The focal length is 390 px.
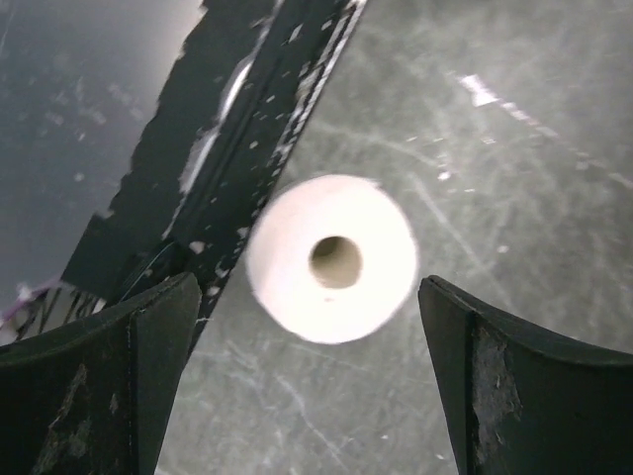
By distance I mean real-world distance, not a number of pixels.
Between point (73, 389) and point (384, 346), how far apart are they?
333 mm

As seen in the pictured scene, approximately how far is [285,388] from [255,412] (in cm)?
3.7

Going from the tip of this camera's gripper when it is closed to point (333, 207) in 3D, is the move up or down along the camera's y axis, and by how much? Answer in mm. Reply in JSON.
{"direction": "up", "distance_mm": 34}

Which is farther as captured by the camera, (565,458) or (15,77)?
(15,77)

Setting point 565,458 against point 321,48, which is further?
point 321,48

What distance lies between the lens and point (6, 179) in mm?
313

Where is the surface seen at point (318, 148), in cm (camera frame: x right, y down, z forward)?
(-0.4, -7.5, 34.2)

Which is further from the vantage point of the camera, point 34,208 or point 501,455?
point 34,208

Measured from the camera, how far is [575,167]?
37.5 cm

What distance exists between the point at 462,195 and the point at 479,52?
0.128 metres

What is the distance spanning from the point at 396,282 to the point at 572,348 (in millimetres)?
183

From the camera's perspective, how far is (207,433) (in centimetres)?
36.9

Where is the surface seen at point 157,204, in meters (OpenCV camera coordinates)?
(-0.141, -0.026, 0.329)

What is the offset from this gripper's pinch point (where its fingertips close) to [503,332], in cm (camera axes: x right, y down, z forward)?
(4.4, 0.6, -6.1)

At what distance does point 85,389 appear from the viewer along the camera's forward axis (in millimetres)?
75

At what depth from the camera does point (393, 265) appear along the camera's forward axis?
259 mm

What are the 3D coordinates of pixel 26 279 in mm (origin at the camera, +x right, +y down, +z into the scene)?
(-252, 38, 326)

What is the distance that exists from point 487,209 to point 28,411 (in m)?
0.373

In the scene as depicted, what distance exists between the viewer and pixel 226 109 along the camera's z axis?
12.78 inches

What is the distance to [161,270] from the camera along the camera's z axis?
334 mm

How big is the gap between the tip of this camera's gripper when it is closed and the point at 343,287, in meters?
0.112

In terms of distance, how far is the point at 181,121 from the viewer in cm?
32.1

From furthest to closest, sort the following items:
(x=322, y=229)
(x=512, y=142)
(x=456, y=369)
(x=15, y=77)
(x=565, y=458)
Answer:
(x=512, y=142) → (x=15, y=77) → (x=322, y=229) → (x=456, y=369) → (x=565, y=458)

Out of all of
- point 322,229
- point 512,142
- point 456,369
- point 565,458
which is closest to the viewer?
point 565,458

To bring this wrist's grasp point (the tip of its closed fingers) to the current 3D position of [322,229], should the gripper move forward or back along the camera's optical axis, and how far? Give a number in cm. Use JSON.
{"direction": "forward", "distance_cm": 10.1}

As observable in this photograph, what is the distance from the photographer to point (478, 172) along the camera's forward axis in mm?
363

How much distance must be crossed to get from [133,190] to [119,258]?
60 millimetres
